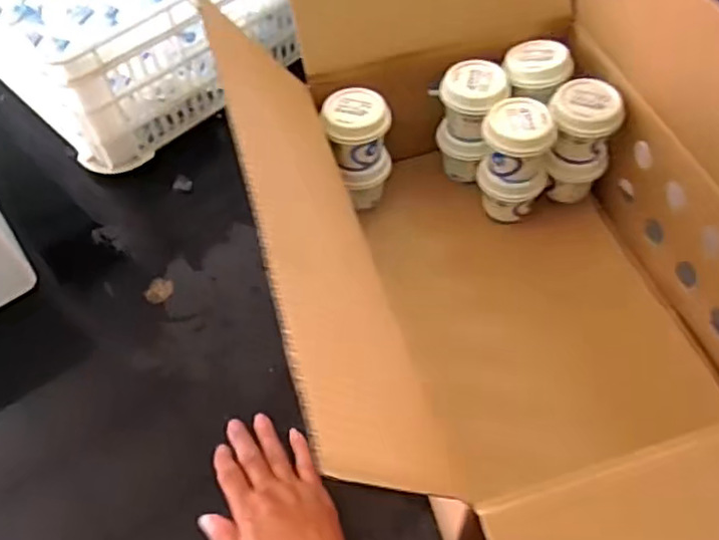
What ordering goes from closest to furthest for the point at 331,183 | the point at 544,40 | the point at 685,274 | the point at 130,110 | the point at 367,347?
the point at 367,347, the point at 331,183, the point at 685,274, the point at 544,40, the point at 130,110

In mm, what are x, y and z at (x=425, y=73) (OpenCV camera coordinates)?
(74, -218, 726)

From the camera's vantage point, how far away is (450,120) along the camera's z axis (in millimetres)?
717

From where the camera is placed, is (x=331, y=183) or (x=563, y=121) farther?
(x=563, y=121)

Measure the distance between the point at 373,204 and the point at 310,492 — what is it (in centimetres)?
33.0

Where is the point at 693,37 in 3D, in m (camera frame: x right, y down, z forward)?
(0.311, -0.216, 0.610)

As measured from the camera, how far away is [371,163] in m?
0.69

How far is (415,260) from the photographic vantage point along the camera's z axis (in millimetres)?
703

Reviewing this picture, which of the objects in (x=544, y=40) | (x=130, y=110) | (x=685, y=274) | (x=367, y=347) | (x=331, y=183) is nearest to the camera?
(x=367, y=347)

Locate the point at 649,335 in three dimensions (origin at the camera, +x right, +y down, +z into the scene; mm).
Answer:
(274, 62, 619)

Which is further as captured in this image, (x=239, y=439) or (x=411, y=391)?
(x=239, y=439)

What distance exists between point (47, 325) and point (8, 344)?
2.20 inches

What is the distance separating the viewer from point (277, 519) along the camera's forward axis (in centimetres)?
53.5

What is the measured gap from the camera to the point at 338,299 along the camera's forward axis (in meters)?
0.45

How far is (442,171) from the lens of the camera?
0.78m

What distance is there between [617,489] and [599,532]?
3.0 centimetres

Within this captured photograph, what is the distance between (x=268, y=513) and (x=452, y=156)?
1.398ft

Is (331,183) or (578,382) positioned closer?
(331,183)

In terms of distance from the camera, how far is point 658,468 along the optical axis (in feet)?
1.40

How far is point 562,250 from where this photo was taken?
68.3 cm

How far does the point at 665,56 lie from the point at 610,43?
0.06 m

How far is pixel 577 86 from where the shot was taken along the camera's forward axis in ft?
2.16

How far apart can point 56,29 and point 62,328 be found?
39.6cm
